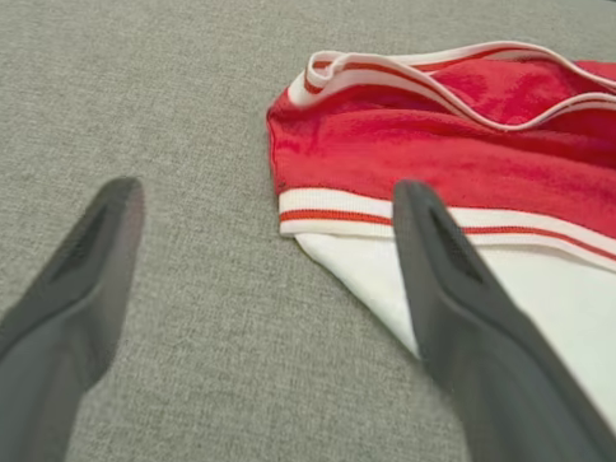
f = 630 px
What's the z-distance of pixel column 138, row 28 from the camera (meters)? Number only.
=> 0.287
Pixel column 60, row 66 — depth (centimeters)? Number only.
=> 25.8
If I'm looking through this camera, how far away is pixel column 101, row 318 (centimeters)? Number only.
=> 8.4
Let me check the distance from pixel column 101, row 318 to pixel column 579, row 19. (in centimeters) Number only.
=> 37.5
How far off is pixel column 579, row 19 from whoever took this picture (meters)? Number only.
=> 0.375
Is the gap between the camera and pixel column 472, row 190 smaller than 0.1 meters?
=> no
